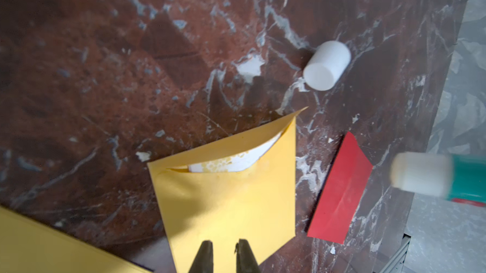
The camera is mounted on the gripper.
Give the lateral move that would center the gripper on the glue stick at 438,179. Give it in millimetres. right 107 millimetres
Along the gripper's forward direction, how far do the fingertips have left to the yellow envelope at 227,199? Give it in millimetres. 30 millimetres
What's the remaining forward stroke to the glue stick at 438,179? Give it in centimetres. 1.2 centimetres
